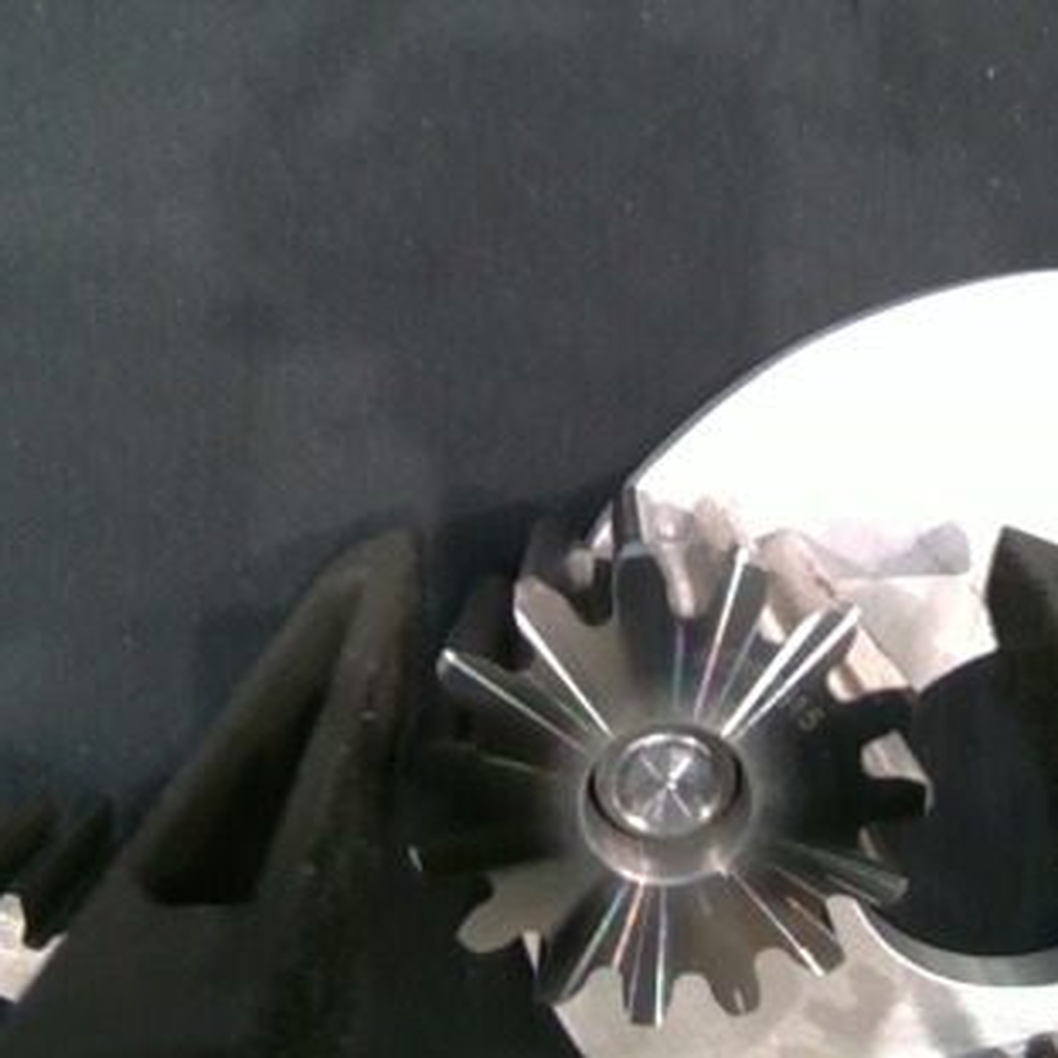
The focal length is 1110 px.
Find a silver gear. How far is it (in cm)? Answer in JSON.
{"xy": [671, 719], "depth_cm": 10.7}
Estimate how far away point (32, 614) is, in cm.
14.0
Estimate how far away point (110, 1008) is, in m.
0.069
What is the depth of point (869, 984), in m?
0.149
